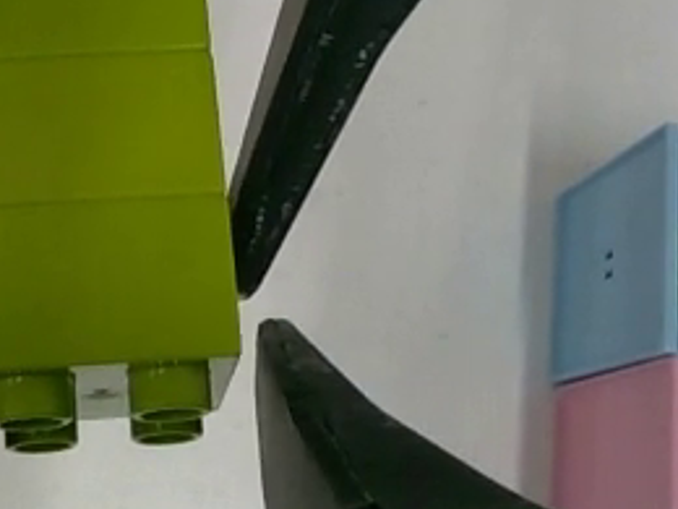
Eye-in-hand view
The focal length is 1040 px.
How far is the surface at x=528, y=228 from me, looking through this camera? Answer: The camera is 40.6 cm from the surface at x=528, y=228.
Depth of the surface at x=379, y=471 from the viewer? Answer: That's 9.3 cm.
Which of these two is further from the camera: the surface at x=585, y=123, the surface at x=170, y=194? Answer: It's the surface at x=585, y=123.
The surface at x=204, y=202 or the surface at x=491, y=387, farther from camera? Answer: The surface at x=491, y=387 sits farther back.
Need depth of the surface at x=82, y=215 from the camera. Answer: I'd say 11.6 cm.
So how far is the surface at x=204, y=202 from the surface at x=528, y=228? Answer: Around 30.0 cm.
